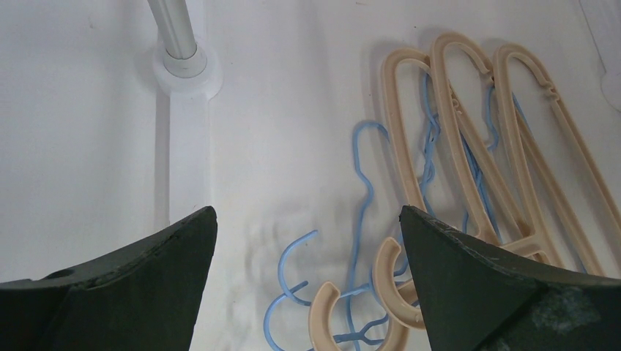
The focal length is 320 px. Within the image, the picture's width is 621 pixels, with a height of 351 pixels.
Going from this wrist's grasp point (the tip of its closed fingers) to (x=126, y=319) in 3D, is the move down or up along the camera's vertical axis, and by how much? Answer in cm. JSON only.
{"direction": "down", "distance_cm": 1.7}

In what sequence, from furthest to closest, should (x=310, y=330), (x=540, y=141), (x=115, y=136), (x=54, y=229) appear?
(x=540, y=141) > (x=115, y=136) > (x=54, y=229) > (x=310, y=330)

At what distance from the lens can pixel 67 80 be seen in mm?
285

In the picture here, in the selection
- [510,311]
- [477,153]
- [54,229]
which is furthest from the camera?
[477,153]

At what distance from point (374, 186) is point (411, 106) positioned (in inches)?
3.86

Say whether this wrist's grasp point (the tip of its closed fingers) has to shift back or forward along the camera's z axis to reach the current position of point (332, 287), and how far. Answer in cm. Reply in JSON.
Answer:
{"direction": "forward", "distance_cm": 8.7}

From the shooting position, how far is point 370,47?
34.1cm

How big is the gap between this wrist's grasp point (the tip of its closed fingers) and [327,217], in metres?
0.14

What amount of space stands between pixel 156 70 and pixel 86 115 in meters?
0.07

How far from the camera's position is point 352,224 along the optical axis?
0.947 ft

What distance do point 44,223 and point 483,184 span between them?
398mm

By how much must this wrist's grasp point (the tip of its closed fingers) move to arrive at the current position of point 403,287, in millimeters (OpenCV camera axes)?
(74, 71, 101)

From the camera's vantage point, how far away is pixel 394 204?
0.981ft

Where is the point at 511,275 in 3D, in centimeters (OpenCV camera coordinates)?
(4.4, 2.2, 6.9)

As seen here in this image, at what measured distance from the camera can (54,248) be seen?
0.817 ft

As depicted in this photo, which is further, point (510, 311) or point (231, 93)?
point (231, 93)

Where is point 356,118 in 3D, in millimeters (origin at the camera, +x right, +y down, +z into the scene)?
(44, -59, 316)

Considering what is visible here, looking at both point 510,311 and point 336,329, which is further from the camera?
point 336,329

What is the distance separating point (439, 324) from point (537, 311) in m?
0.05

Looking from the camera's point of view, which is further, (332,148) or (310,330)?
(332,148)

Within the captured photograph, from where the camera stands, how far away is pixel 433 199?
1.004 feet

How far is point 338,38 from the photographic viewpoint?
0.34 m

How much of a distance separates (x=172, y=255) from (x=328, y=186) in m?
0.20

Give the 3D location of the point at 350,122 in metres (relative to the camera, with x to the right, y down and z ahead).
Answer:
(0.038, -0.055, 0.315)

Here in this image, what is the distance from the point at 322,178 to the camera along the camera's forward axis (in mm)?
296

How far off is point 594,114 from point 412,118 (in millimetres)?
226

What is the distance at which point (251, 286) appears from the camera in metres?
0.26
